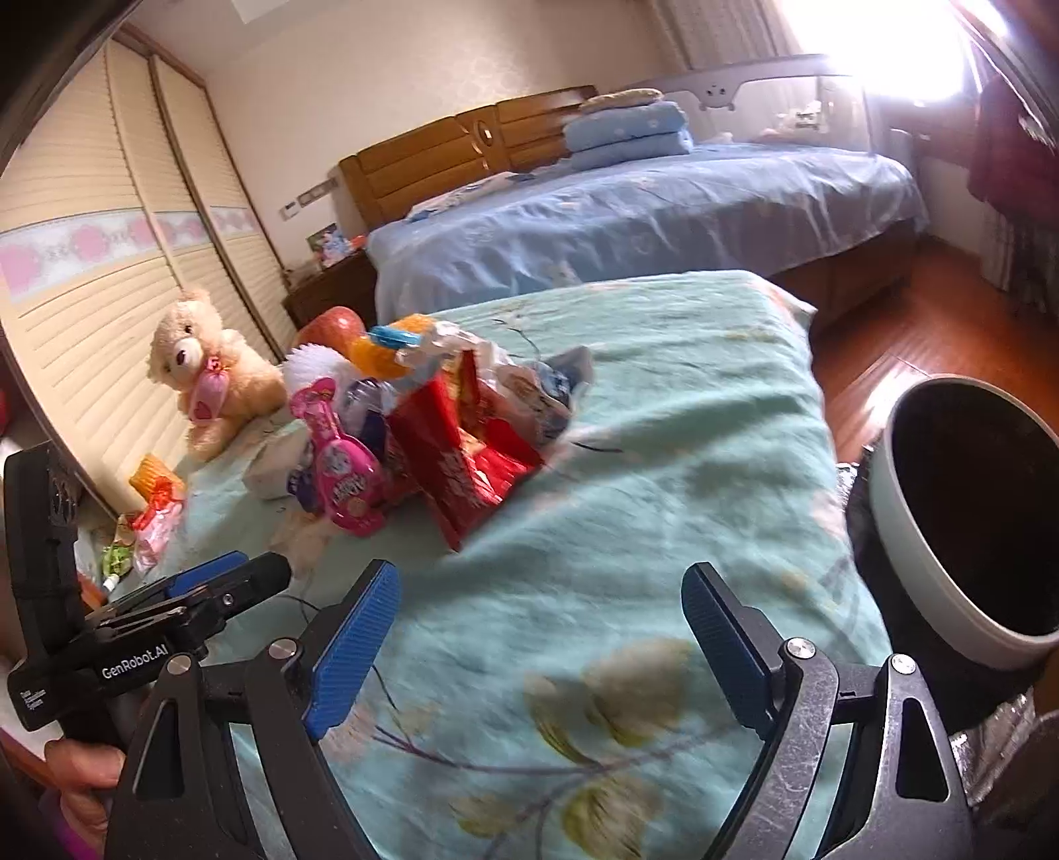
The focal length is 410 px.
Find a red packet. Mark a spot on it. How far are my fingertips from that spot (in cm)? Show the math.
Where the fingertips would meet: pixel (541, 566), depth ≈ 12.9 cm
Red packet: pixel (464, 485), depth ≈ 15.9 cm
Ahead = object depth − fingertip depth = 15.9 − 12.9 = 3.0 cm
Right of the fingertips ≈ -3.0 cm
Down from the fingertips ≈ -2.4 cm
Straight-line distance = √(ahead² + right² + down²) = √(3.0² + (-3.0)² + (-2.4)²) = 4.9 cm
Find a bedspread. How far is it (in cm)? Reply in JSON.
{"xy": [549, 712], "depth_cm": 12.0}
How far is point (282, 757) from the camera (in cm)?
4.1
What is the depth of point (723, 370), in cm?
22.0
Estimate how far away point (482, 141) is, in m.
1.939
